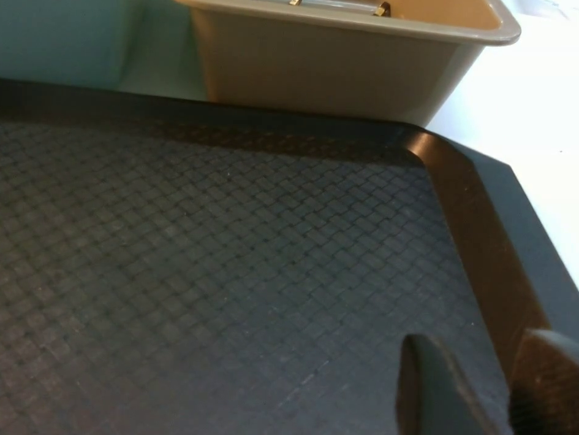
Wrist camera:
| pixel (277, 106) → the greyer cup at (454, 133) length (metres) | Greyer cup not visible |
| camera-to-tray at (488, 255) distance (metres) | 0.291 |
